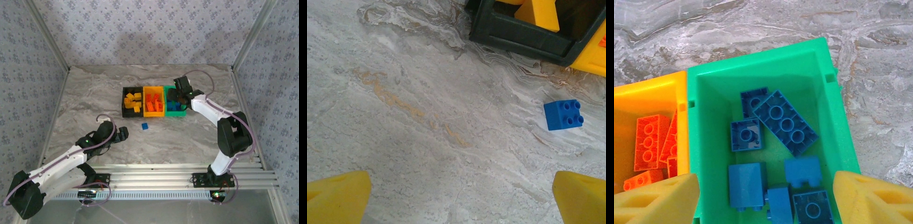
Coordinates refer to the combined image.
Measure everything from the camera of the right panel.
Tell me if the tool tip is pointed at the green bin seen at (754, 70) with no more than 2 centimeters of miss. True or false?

false

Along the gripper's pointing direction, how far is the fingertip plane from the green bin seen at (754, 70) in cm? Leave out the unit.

9.0

